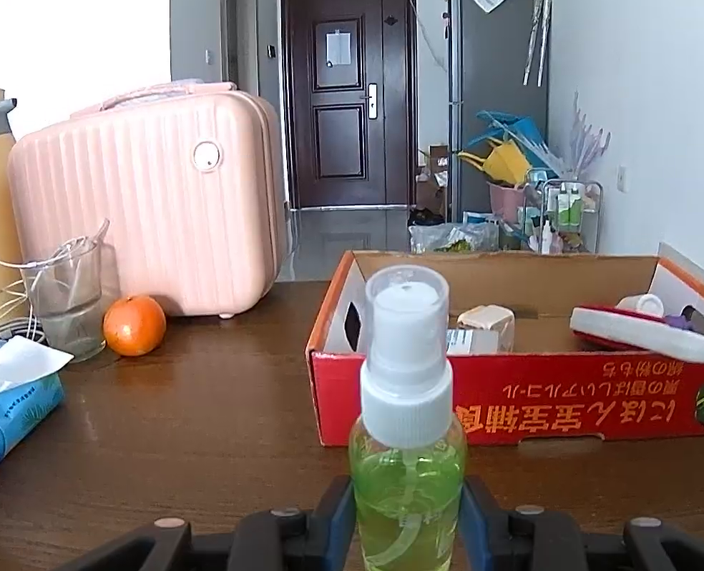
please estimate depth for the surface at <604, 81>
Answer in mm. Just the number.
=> 1878
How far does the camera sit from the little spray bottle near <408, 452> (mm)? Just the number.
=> 117
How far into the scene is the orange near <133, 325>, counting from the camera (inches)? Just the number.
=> 19.0
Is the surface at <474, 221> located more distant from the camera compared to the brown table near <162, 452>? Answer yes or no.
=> yes
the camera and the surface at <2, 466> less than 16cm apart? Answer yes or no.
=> no
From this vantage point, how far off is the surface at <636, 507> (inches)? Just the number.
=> 10.3
